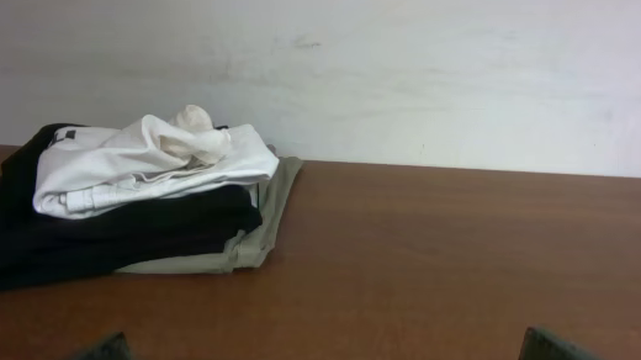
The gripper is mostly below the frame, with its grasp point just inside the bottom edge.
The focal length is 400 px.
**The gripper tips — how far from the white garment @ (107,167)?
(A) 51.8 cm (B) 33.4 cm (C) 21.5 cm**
B

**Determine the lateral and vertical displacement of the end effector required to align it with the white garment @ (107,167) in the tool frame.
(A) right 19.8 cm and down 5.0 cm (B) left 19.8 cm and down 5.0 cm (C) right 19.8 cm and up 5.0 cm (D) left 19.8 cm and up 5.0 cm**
B

